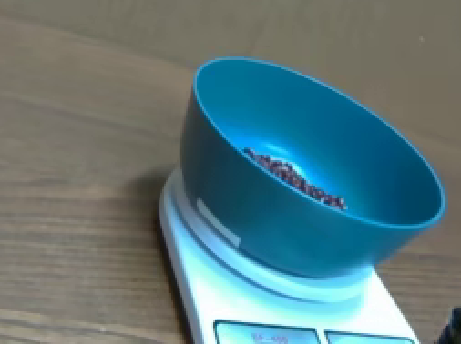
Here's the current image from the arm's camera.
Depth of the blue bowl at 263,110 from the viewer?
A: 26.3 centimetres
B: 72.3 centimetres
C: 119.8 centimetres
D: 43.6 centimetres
D: 43.6 centimetres
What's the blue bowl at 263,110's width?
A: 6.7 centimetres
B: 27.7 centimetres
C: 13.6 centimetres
C: 13.6 centimetres
